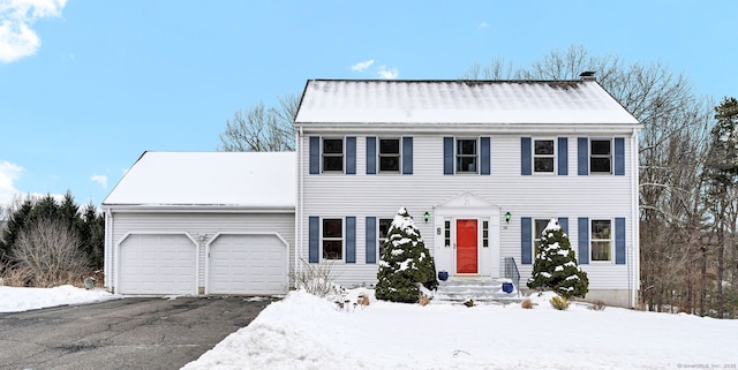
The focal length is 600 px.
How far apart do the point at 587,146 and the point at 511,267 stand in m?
4.47

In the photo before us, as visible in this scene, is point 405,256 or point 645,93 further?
point 645,93

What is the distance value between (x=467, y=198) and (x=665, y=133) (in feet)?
52.7

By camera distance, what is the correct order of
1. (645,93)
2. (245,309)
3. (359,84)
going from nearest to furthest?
(245,309) → (359,84) → (645,93)

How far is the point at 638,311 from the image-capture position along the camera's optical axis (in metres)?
16.9

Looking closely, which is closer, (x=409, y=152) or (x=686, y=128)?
(x=409, y=152)

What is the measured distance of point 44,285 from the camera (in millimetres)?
20562

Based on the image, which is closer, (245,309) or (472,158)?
(245,309)

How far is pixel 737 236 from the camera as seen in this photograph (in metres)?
28.4

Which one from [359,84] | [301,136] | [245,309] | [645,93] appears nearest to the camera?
[245,309]

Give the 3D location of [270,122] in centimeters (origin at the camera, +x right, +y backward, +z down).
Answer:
(-569, -3466, -360)

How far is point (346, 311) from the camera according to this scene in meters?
13.0

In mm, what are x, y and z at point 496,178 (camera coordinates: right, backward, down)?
(3941, -18562, -214)

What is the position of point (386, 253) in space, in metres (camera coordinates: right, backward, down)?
(0.49, -16.52, 1.87)

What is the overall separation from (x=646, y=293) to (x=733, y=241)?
5222 millimetres

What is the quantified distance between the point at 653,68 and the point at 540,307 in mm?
19156

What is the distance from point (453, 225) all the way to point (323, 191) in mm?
4135

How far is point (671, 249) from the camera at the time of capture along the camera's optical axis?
90.7 feet

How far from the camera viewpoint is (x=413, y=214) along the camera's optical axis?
18.4m

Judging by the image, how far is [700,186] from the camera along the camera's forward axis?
2794 cm

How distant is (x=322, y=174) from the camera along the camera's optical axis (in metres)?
18.5

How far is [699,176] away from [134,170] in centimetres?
2510

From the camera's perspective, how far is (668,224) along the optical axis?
28.3 metres
